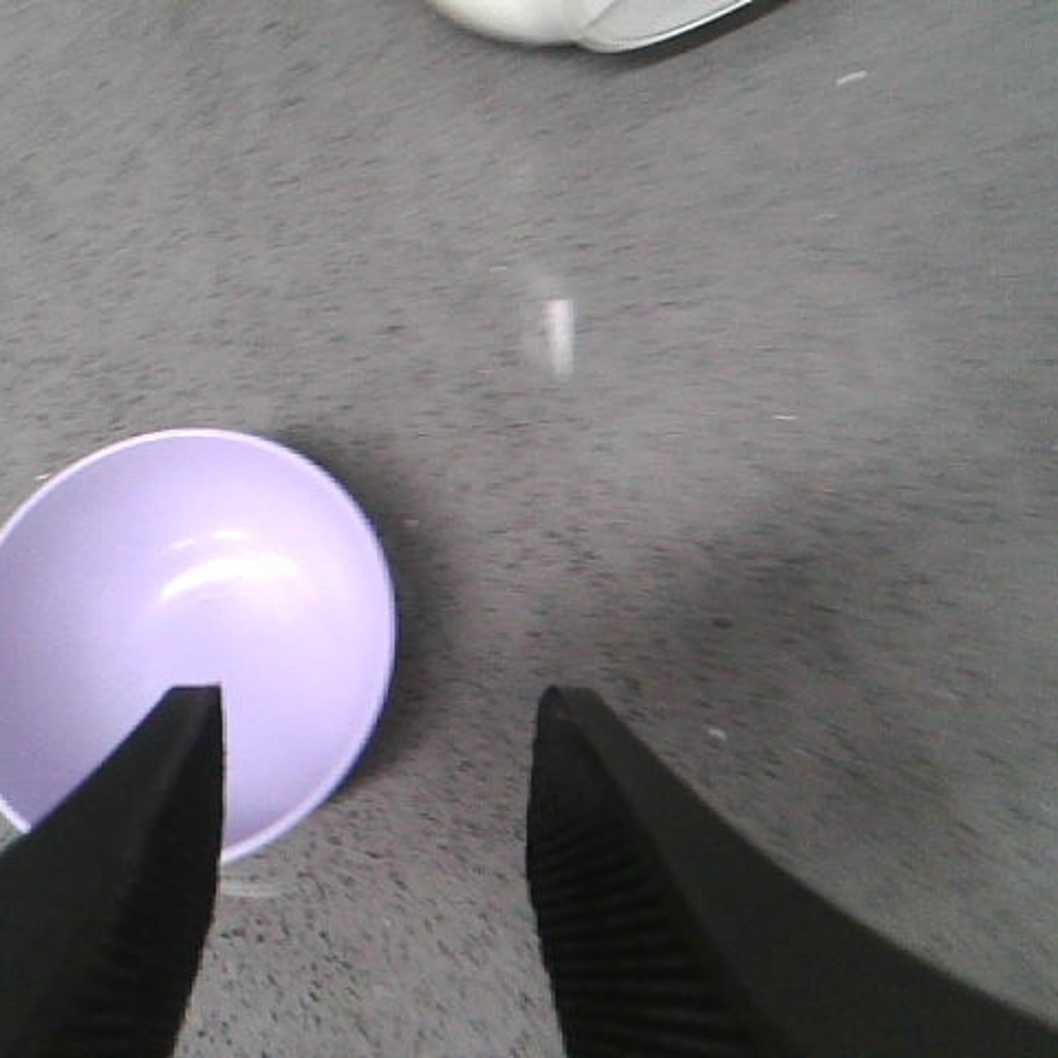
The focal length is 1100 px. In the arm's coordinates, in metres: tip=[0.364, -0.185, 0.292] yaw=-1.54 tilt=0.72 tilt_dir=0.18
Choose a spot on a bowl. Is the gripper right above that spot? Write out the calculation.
Bowl: at (175, 598)
Going straight down, the gripper lands at: (454, 839)
Gap right in the picture ≈ -0.092 m
Gap up in the picture ≈ 0.076 m
Picture right, in the arm's axes = (cos(yaw), sin(yaw)) = (cos(-1.54), sin(-1.54)) = (0.031, -1.000)
Picture up, in the arm's axes = (-sin(yaw), cos(yaw)) = (1.000, 0.031)
Move = gap right × picture right + gap up × picture up = -0.092 × (0.031, -1.000) + 0.076 × (1.000, 0.031) = (0.073, 0.094) m
Target = tip + move = (0.364, -0.185) + (0.073, 0.094) = (0.437, -0.091) m
Distance to move = √(0.073² + 0.094²) = 0.119 m
Lined up (within 0.02 m)? 0.119 ≥ 0.02, so no
